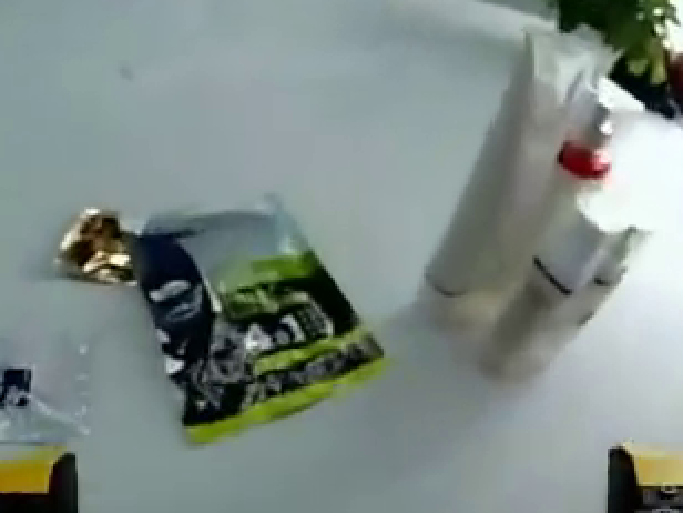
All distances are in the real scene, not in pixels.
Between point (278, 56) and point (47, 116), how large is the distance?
293mm

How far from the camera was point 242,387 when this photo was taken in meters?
0.226

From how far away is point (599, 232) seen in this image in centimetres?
19.5

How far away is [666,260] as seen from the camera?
16.79 inches

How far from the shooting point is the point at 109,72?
1.435ft

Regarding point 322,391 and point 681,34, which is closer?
point 322,391

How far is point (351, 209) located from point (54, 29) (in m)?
0.516

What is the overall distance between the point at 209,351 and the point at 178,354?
0.017 metres

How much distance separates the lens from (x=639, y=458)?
83 mm

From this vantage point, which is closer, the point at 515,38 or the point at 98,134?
the point at 98,134

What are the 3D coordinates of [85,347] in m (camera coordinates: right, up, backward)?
(-0.135, -0.048, -0.219)

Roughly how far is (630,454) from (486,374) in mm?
185

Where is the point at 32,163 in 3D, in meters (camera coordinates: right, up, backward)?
(-0.245, 0.074, -0.309)

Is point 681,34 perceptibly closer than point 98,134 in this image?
No

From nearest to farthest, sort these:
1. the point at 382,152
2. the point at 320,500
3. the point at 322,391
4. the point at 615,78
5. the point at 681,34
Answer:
the point at 320,500
the point at 322,391
the point at 382,152
the point at 615,78
the point at 681,34

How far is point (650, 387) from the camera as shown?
0.948 feet

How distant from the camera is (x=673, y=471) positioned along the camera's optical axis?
75 millimetres

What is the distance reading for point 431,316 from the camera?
29.2 centimetres

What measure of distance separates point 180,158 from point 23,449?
0.248m

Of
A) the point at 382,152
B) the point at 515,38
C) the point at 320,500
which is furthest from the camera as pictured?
the point at 515,38

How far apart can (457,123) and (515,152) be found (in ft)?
1.097

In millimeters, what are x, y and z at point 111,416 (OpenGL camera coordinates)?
(-110, -77, -198)

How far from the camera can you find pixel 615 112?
211 millimetres
